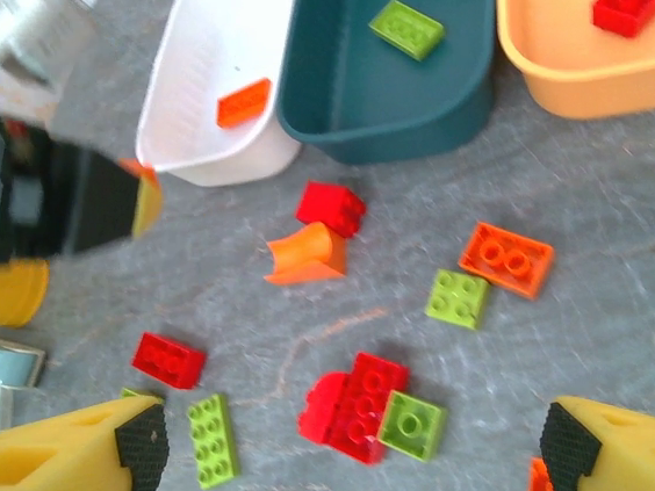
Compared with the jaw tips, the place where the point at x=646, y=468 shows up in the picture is lower.
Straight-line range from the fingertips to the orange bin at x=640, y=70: 24.2cm.
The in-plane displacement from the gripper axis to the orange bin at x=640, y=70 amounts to 15.0cm right and 5.3cm up.
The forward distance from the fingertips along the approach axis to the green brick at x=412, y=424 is 13.4cm.
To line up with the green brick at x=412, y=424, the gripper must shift right.
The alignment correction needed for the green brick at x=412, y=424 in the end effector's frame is 3.7cm right and 14.7cm down.
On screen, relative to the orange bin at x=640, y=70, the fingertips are lower.
